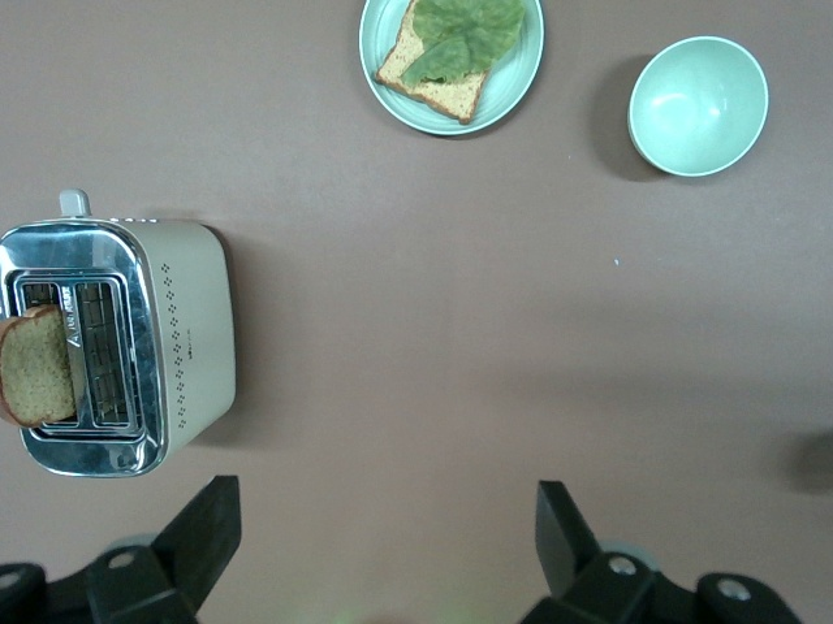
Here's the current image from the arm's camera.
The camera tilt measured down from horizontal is 80°.
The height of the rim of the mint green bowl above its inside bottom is 3.8 centimetres.
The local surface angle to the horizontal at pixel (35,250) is 2°.
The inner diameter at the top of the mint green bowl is 12.5 centimetres.
